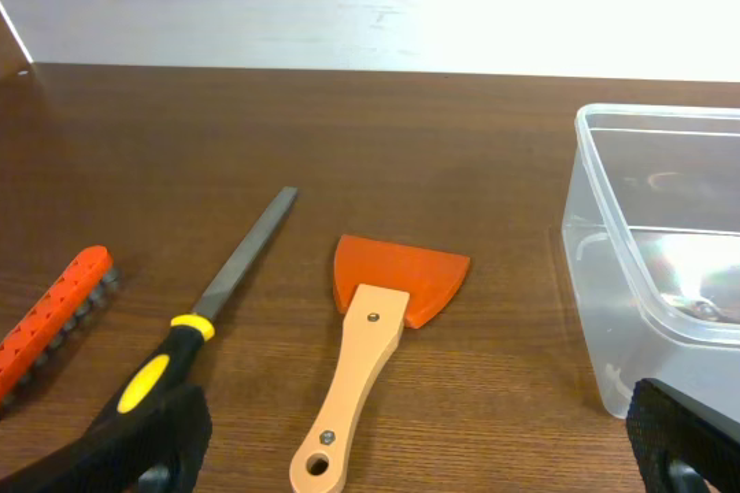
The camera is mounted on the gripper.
Input: If the picture were rotated 90 degrees to the right, would the yellow-black handle at column 204, row 326 sit below or above the wooden handle at column 373, row 344?
Output: above
Input: Taking horizontal pixel position as a number rising toward the right, does the yellow-black handle at column 204, row 326 score higher than the wooden handle at column 373, row 344?
Output: no
